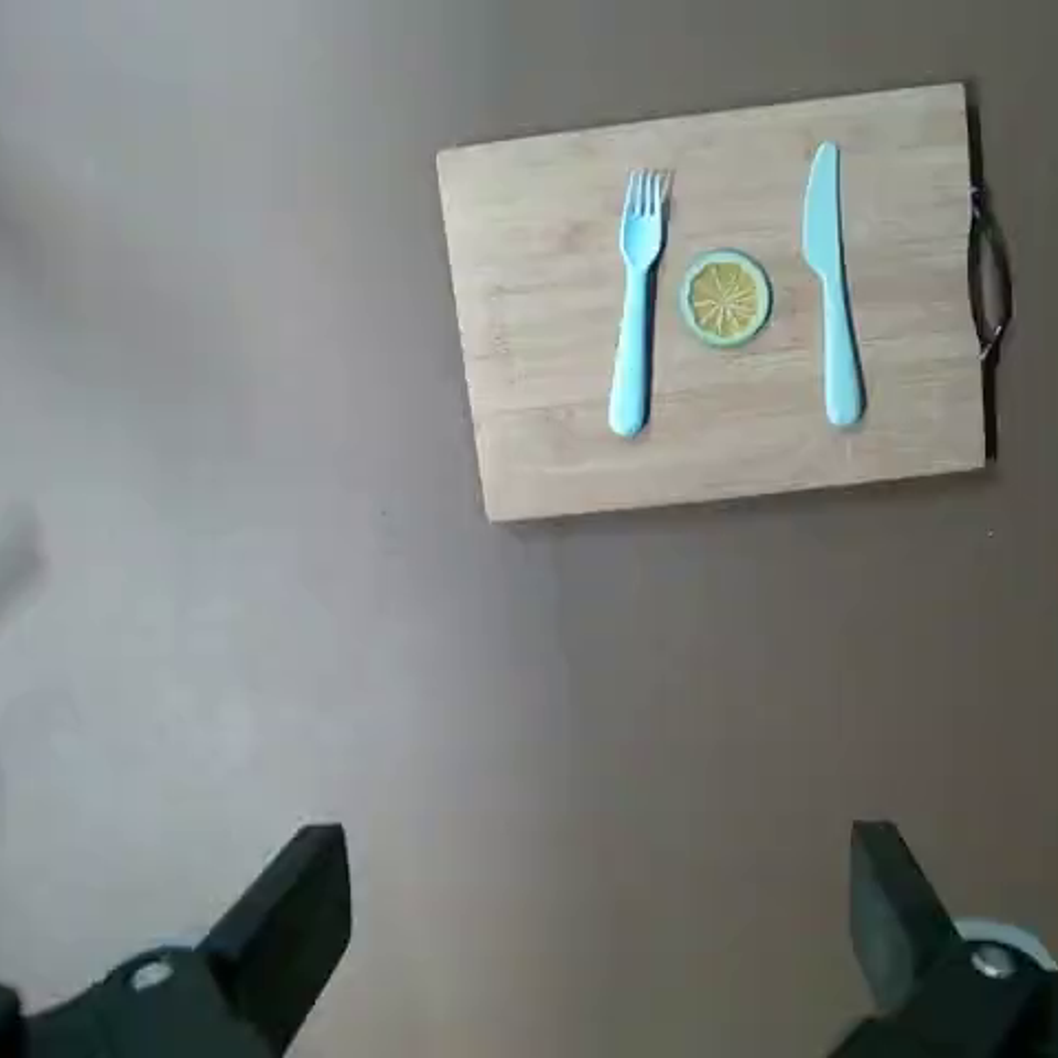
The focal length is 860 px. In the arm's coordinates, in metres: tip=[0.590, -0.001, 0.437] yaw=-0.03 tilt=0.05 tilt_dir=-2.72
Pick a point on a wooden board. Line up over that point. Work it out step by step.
Wooden board: pixel (741, 428)
Where the gripper would land: (672, 524)
Gap right in the picture ≈ 0.046 m
Gap up in the picture ≈ 0.064 m
Picture right, in the arm's axes = (cos(yaw), sin(yaw)) = (cos(-0.03), sin(-0.03)) = (1.000, -0.030)
Picture up, in the arm's axes = (-sin(yaw), cos(yaw)) = (0.030, 1.000)
Move = gap right * picture right + gap up * picture up = 0.046 * (1.000, -0.030) + 0.064 * (0.030, 1.000) = (0.048, 0.063) m
Target = tip + move = (0.590, -0.001) + (0.048, 0.063) = (0.638, 0.062) m
Distance to move = sqrt(0.048^2 + 0.063^2) = 0.079 m
Lined up before the move (within 0.02 m)? 0.079 >= 0.02, so no
